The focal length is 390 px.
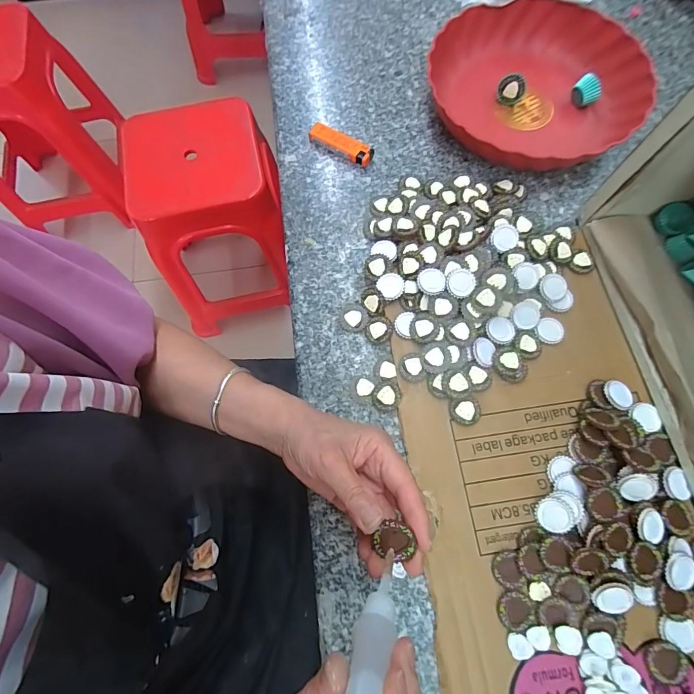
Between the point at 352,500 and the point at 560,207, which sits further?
the point at 560,207

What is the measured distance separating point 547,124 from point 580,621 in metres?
0.52

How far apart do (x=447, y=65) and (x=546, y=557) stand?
52.3cm

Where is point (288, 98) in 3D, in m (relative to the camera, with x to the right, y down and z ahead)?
(-0.075, -0.316, 0.490)

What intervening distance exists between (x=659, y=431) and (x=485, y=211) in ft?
0.85

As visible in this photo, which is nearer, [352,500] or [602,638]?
[352,500]

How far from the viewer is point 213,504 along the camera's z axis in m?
0.35

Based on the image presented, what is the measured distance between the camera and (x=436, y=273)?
0.37 metres

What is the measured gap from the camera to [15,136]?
51.41 inches

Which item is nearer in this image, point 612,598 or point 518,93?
point 612,598

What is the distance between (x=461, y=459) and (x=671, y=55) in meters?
0.59

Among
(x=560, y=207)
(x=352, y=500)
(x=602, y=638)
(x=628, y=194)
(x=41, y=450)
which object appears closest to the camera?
(x=41, y=450)

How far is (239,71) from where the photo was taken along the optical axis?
153.5cm

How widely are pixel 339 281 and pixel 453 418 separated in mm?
181

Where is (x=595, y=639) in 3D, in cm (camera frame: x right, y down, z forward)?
(18.7, 22.0, 29.1)

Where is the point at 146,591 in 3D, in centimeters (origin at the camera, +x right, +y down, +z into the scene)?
(-13.0, 15.8, 25.0)

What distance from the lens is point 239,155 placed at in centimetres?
77.0

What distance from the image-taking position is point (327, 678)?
0.17m

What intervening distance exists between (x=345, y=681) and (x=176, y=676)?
284 millimetres

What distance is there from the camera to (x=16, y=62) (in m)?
0.93

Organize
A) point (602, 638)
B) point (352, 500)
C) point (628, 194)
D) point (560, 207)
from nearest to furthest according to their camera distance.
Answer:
point (352, 500) → point (602, 638) → point (628, 194) → point (560, 207)

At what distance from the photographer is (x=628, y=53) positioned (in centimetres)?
44.6

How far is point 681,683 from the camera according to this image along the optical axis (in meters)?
0.29
